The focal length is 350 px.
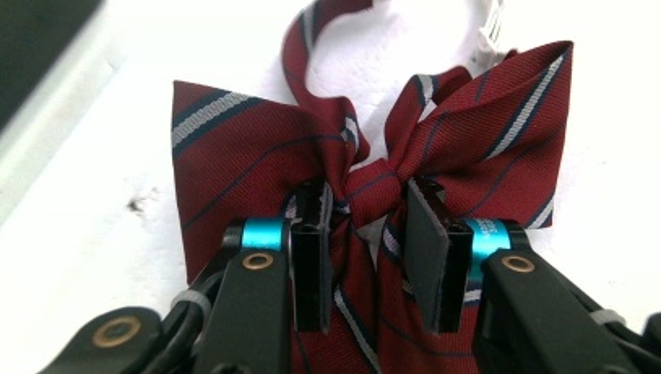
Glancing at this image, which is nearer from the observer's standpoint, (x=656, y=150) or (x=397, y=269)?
(x=397, y=269)

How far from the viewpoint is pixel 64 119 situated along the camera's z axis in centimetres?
13.6

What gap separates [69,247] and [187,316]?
0.325 ft

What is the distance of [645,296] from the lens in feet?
0.39

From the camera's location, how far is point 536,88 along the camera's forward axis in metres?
0.09

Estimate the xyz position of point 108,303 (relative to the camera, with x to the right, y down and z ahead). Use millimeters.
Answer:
(-80, 42, 126)

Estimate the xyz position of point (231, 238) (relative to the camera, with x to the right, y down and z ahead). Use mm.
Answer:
(-22, 11, 78)

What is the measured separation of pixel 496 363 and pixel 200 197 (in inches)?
3.00

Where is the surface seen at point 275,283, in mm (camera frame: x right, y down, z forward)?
(-10, 17, 62)

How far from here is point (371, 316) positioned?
0.10m

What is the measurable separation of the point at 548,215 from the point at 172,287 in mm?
125

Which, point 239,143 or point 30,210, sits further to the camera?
point 30,210

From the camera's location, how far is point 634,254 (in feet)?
0.39

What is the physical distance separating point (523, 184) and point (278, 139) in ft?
0.23

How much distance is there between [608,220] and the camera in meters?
0.12

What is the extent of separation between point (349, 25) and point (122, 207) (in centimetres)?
11.0

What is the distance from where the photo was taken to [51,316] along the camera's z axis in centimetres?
12.6

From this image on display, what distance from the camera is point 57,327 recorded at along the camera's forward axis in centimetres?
12.6

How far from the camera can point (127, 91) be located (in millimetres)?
136

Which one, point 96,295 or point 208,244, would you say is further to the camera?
point 96,295

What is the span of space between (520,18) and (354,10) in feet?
0.21
